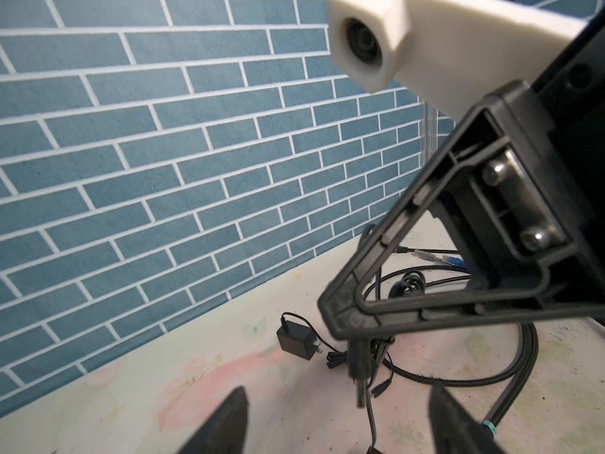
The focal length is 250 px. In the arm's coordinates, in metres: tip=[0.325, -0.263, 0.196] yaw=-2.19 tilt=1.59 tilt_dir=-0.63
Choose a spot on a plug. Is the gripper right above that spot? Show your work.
Plug: at (298, 341)
Going straight down, the gripper lands: below the image
Error right in the image ≈ -0.069 m
Error up in the image ≈ 0.195 m
Image right, in the arm's axes = (cos(yaw), sin(yaw)) = (cos(-2.19), sin(-2.19)) = (-0.580, -0.814)
Image up, in the arm's axes = (-sin(yaw), cos(yaw)) = (0.814, -0.580)
Move = error right × image right + error up × image up = -0.069 × (-0.580, -0.814) + 0.195 × (0.814, -0.580) = (0.199, -0.057) m
New position = tip + move = (0.325, -0.263) + (0.199, -0.057) = (0.524, -0.320) m
Distance to move = √(0.199² + (-0.057)²) = 0.207 m
Lined up (within 0.02 m)? 0.207 ≥ 0.02, so no
